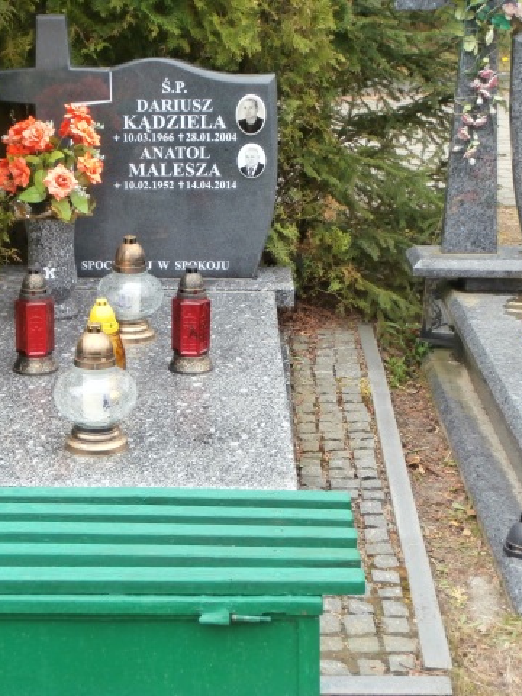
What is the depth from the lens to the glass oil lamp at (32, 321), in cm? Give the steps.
Edge pixels: (35, 267), (35, 375)
Real size across the view ≈ 27.9 cm
Size in pixels = 375 - 267 = 108 px
Focal length ≈ 1530 px
Distance from the camera = focal length × real size / size in pixels = 1530 × 27.9 / 108 = 395.2 cm
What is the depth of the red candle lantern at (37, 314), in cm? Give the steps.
Edge pixels: (35, 267), (34, 375)
Real size across the view ≈ 27.9 cm
Size in pixels = √((35 - 34)² + (375 - 267)²) = 108 px
Distance from the camera = focal length × real size / size in pixels = 1530 × 27.9 / 108 = 395.2 cm
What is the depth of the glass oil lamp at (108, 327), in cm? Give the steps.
Edge pixels: (90, 311), (126, 366)
Real size across the view ≈ 16.8 cm
Size in pixels = √((126 - 90)² + (366 - 311)²) = 66 px
Distance from the camera = focal length × real size / size in pixels = 1530 × 16.8 / 66 = 389.5 cm
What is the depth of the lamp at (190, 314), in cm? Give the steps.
Edge pixels: (191, 267), (190, 374)
Real size across the view ≈ 27.7 cm
Size in pixels = √((191 - 190)² + (374 - 267)²) = 107 px
Distance from the camera = focal length × real size / size in pixels = 1530 × 27.7 / 107 = 396.1 cm
